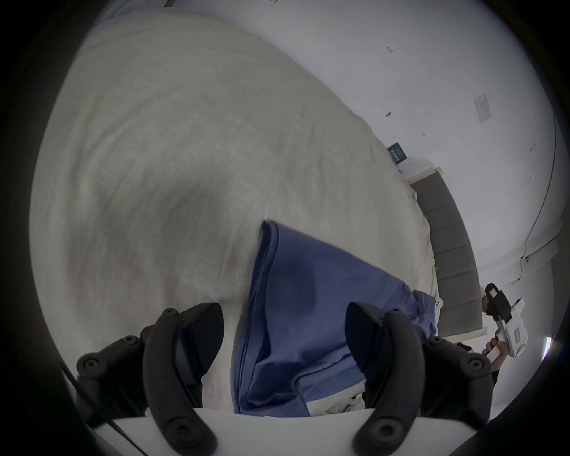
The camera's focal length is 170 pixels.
What's farther from the viewpoint: the spot at (275, 182) or the spot at (169, 293)? Use a full sentence. Ranking the spot at (275, 182) and the spot at (169, 293) by depth, the farther comes out as the spot at (275, 182).
The spot at (154, 140) is how far from the camera? Use a full sentence. Measured from the camera, the spot at (154, 140) is 0.101 m away.
How do the spot at (244, 128) and the spot at (150, 207) compare, which is closer to the camera? Use a full sentence. The spot at (244, 128) and the spot at (150, 207) differ in depth, and the closer of them is the spot at (150, 207).
Next, the distance between the spot at (169, 293) and the spot at (330, 164). Use a full sentence. A straight line from the spot at (169, 293) to the spot at (330, 164) would be 0.278 m long.
Tell me how far it is between the spot at (275, 182) and the spot at (244, 128). Use a full sentence. In the real scene, the spot at (275, 182) and the spot at (244, 128) are separated by 0.077 m, point to point.
Looking at this photo, what's the depth of the spot at (330, 164)? Use a full sentence. The distance from the camera to the spot at (330, 164) is 0.265 m.
Estimate depth: the spot at (280, 213). Tell me briefly. The spot at (280, 213) is at a depth of 0.163 m.
